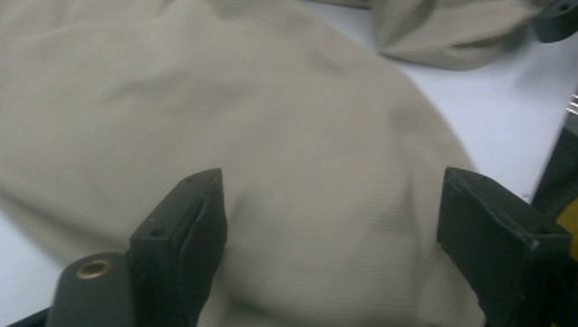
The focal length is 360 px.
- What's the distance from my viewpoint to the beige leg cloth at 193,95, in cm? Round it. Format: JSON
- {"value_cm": 17}
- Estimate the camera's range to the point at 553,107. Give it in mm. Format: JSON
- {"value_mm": 183}
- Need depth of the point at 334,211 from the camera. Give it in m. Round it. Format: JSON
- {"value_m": 0.14}
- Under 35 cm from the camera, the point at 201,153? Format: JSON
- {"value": true}
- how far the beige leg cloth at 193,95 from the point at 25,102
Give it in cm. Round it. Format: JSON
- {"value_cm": 7}
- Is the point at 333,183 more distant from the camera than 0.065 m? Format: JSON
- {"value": true}
